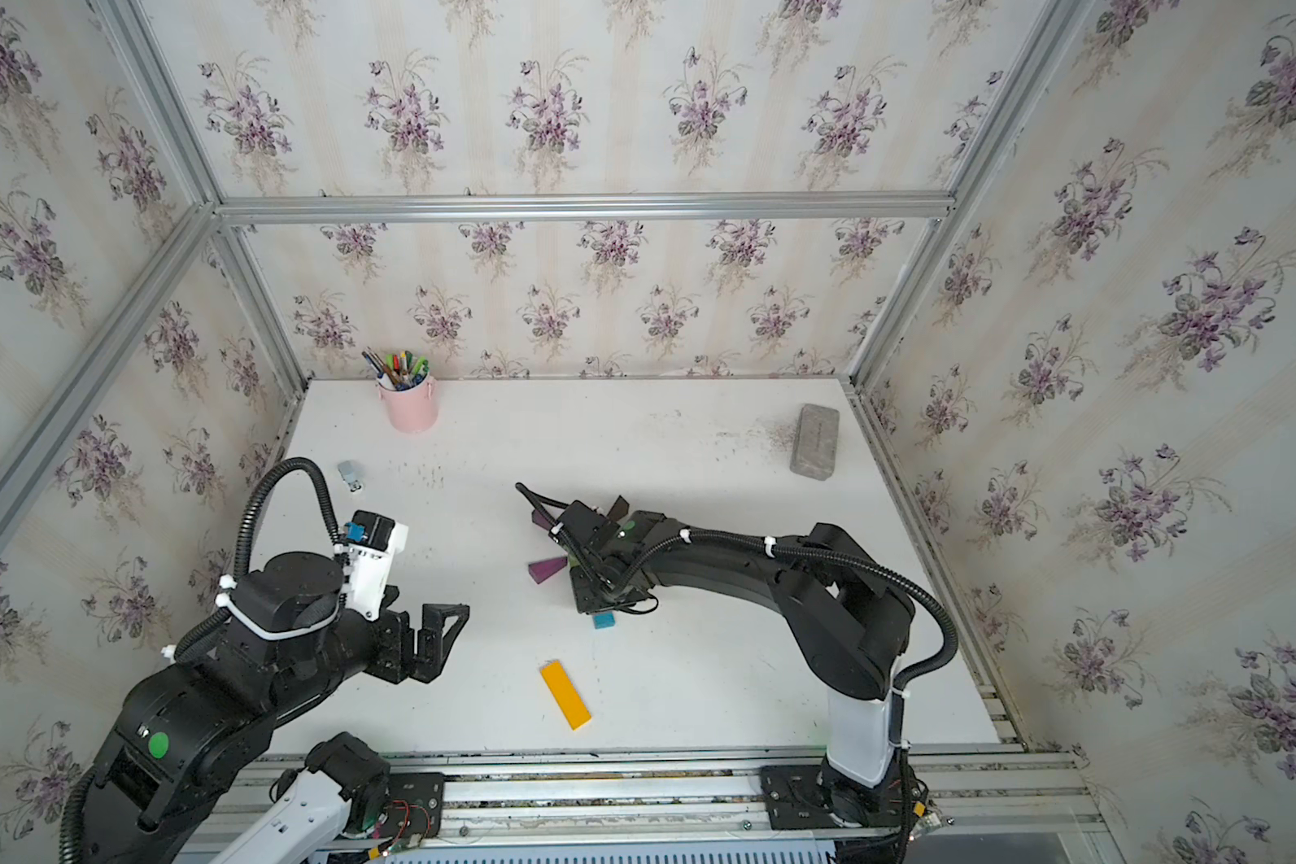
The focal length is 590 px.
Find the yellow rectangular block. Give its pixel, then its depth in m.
(573, 709), 0.820 m
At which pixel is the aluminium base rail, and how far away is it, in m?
(664, 825), 0.734 m
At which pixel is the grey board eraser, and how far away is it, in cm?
(816, 433), 110.4 cm
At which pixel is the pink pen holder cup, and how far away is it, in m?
(410, 417), 1.129 m
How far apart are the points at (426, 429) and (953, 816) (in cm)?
97.4
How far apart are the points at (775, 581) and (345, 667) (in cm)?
37.0
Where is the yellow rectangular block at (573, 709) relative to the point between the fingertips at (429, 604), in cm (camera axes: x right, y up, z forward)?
15.3, -19.9, 19.2
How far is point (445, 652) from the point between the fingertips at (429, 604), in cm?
7.8
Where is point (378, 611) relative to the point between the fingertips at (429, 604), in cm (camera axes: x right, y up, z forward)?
-2.2, 2.3, -10.3
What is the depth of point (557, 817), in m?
0.74
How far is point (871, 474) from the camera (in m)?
1.09
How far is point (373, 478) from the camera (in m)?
1.07
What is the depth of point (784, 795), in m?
0.74
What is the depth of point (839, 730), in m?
0.61
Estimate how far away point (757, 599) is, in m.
0.55
